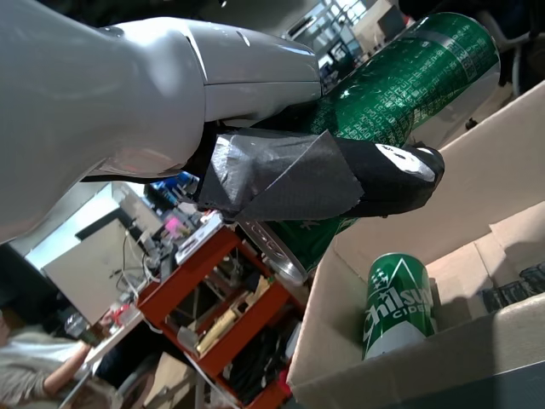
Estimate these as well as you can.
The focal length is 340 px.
the cardboard box at pixel x=510, y=170 z-depth (centimetres):
26
farther one between the green can at pixel x=400, y=84 and the spot at x=413, y=382:
spot at x=413, y=382
more distant of the spot at x=509, y=247 / the spot at x=358, y=368:
spot at x=509, y=247
lens-to-spot at x=511, y=233 distance (centimetres):
26
the spot at x=401, y=336 camera distance (centimetres):
21
the spot at x=493, y=284 to the spot at x=464, y=44 depth separation (centimetres):
11
